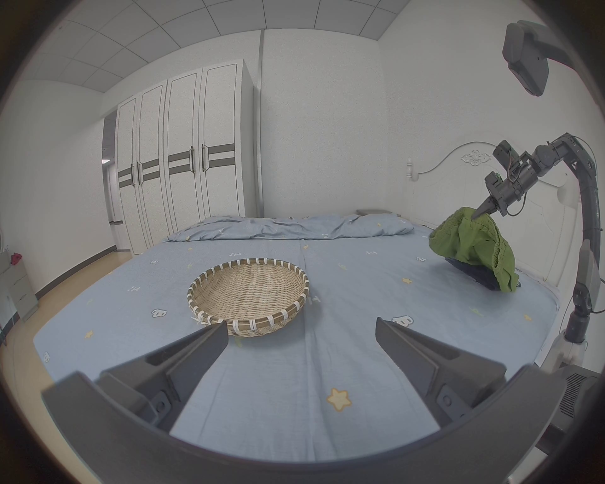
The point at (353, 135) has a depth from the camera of 5.5 feet.
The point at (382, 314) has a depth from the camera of 1.1 feet.
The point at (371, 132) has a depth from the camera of 5.4 feet.
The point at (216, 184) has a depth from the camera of 4.2 feet.
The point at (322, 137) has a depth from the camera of 5.5 feet.
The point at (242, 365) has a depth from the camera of 0.8 feet.
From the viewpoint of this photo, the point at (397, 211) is 5.6 feet away.
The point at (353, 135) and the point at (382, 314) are 6.5 feet apart.
